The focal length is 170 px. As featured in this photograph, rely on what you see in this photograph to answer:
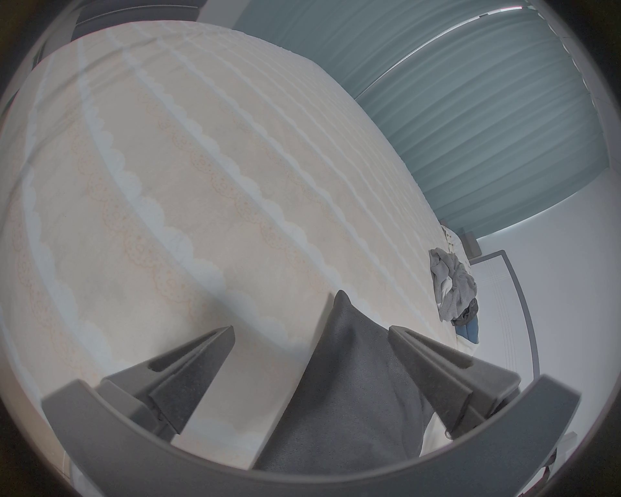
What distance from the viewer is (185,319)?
0.079 metres

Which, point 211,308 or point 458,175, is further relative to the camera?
point 458,175

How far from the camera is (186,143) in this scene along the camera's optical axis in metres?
0.108

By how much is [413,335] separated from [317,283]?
0.296ft

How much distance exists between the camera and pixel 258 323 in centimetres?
10.5

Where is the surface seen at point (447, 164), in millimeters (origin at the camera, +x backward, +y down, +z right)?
(-1038, -679, 1124)

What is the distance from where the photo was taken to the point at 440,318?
14.77 inches

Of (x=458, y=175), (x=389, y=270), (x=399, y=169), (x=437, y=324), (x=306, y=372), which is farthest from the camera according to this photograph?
(x=458, y=175)

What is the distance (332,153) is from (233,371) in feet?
1.005

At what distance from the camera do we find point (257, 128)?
0.549 ft

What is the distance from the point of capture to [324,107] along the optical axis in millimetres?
351

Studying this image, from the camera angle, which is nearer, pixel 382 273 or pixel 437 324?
pixel 382 273

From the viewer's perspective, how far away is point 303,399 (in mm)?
97

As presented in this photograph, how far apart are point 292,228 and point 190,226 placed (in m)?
0.083

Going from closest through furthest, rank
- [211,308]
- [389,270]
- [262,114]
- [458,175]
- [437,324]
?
1. [211,308]
2. [262,114]
3. [389,270]
4. [437,324]
5. [458,175]

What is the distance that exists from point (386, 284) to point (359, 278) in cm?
6.8

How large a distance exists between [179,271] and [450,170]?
170.0 cm

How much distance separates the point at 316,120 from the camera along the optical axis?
0.277m

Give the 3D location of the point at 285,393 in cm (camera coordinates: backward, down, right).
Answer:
(-9.6, 10.3, -1.7)

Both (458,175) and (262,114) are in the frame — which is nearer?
(262,114)

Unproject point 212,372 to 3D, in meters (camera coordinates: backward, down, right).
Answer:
(-0.063, 0.060, -0.047)

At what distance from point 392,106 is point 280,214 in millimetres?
1499

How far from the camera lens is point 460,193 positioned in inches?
43.91
